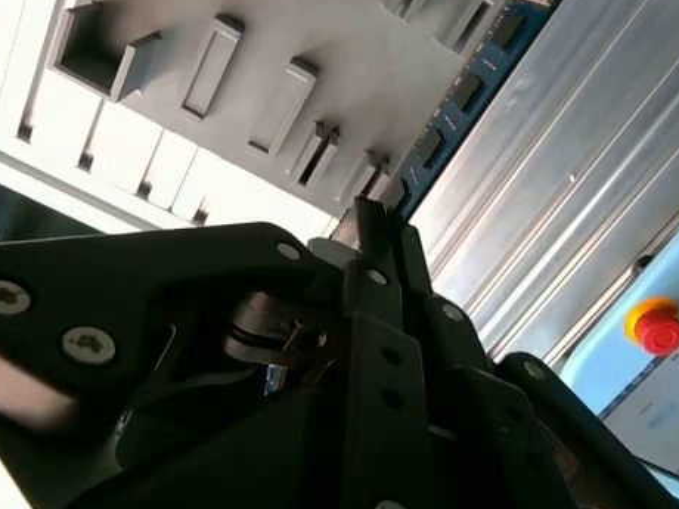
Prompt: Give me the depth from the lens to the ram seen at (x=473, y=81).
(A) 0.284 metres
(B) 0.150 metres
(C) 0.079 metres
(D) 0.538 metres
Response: (B) 0.150 metres

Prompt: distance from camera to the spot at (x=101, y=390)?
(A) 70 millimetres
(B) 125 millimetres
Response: (A) 70 millimetres

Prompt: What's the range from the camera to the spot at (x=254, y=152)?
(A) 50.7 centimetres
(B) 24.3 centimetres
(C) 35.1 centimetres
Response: (C) 35.1 centimetres

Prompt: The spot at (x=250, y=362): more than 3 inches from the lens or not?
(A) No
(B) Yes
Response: (B) Yes

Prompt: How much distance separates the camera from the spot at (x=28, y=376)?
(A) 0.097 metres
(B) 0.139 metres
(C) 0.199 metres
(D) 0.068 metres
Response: (D) 0.068 metres

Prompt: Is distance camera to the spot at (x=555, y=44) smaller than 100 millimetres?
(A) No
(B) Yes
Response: (A) No

